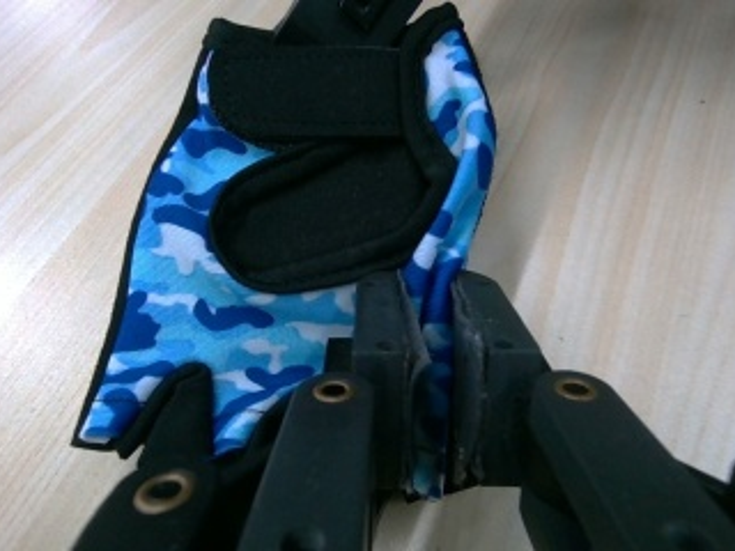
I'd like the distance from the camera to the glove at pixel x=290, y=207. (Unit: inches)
around 4.0 inches

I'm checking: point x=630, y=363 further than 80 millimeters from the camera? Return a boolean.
true

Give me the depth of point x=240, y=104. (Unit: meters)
around 0.096 meters

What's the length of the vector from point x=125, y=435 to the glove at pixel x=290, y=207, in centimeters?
around 5.1 centimeters

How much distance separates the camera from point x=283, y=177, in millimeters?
around 100 millimeters

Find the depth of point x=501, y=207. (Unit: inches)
around 5.3 inches

